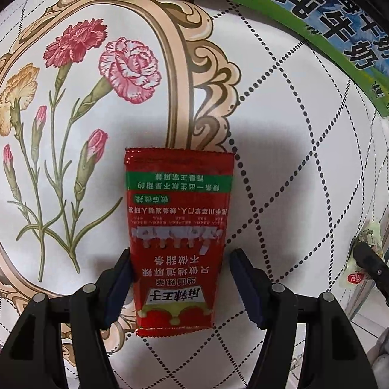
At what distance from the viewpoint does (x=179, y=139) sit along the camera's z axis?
0.329 feet

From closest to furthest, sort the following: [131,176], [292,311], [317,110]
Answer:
[292,311]
[131,176]
[317,110]

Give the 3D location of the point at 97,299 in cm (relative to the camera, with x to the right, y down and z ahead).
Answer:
(-4.1, 4.4, 6.1)

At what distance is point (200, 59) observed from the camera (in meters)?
0.095

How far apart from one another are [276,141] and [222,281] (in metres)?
0.102

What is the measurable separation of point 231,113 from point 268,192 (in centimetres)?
5.6

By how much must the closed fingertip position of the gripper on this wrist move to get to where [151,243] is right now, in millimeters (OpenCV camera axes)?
(-12, -16, -38)

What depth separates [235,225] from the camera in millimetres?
114

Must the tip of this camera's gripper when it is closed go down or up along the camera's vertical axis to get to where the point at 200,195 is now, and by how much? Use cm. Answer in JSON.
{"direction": "up", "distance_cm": 4.0}

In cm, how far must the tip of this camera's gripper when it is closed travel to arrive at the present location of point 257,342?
12.9

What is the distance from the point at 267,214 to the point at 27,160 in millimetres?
162

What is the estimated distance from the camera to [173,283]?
9.7 centimetres

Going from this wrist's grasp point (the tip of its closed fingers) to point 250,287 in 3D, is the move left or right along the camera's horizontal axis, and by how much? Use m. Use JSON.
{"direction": "right", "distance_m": 0.037}

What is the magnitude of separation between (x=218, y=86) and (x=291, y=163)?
7.1 centimetres

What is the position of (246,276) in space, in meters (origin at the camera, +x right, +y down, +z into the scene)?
(0.027, 0.042, 0.086)

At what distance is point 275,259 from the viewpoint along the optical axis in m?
0.120

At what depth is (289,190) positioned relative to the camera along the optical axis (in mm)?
119

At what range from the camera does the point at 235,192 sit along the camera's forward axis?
111 millimetres

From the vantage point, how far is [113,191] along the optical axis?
9.9 cm

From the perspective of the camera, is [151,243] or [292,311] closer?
[292,311]

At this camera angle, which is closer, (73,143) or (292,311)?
(292,311)

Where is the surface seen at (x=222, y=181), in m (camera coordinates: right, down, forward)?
(0.014, -0.007, 0.092)

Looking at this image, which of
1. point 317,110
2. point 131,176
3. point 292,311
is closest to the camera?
point 292,311

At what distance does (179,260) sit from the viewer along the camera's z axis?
9.5cm

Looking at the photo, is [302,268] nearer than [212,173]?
No

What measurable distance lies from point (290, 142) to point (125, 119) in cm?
10.8
